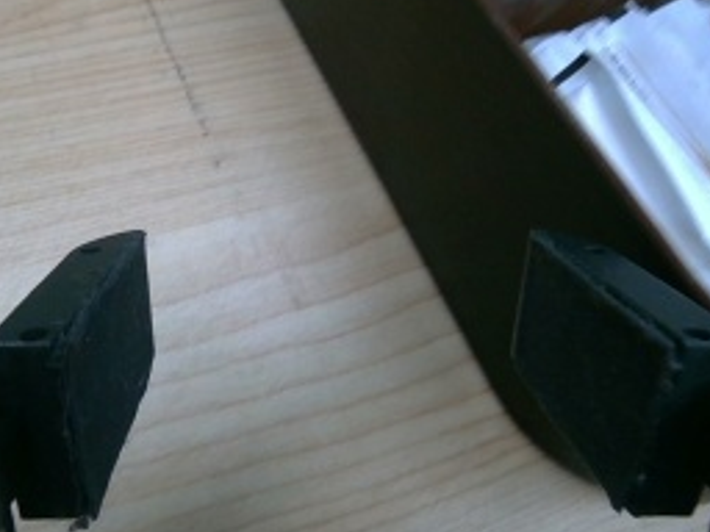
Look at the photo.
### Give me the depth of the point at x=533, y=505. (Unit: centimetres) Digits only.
13.8

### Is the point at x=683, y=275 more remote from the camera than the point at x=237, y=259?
No.

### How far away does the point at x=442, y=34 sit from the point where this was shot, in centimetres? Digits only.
13.1

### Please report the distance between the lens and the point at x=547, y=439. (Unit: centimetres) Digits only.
14.0

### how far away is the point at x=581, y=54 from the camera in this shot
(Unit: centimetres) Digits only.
16.1

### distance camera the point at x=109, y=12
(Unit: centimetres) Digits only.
18.1

